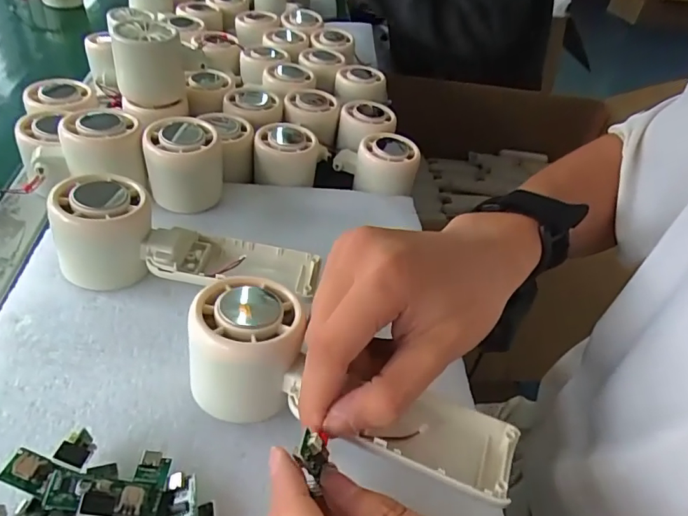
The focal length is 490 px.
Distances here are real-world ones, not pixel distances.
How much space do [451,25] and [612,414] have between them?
73.5 cm

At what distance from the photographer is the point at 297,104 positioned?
487 millimetres

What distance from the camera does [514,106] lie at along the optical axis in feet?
3.19

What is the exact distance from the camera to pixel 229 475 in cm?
23.4

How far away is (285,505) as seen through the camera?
0.18 metres

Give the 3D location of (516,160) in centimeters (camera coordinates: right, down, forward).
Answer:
(36.5, -20.7, 103.3)

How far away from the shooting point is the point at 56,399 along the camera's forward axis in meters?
0.25

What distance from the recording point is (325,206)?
1.359 feet

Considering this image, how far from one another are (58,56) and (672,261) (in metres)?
0.80

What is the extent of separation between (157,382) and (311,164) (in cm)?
23.5

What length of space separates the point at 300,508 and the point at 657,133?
313mm

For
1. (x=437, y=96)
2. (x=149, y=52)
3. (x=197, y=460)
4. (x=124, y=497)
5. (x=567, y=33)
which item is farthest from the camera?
(x=567, y=33)

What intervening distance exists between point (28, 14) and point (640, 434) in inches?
37.74

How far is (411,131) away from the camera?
939mm

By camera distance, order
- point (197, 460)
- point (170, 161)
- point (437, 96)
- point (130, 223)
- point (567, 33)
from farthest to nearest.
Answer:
point (567, 33) → point (437, 96) → point (170, 161) → point (130, 223) → point (197, 460)

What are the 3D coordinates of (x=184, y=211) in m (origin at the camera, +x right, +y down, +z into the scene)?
(-0.124, -0.036, 0.379)

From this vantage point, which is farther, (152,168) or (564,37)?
(564,37)

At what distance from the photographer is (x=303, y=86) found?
507 mm

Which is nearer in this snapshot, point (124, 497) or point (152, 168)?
point (124, 497)

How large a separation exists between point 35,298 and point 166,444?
13.2cm

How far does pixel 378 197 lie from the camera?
1.429 feet

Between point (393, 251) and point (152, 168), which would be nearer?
point (393, 251)

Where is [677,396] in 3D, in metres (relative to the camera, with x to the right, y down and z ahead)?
(0.145, 0.061, 0.212)
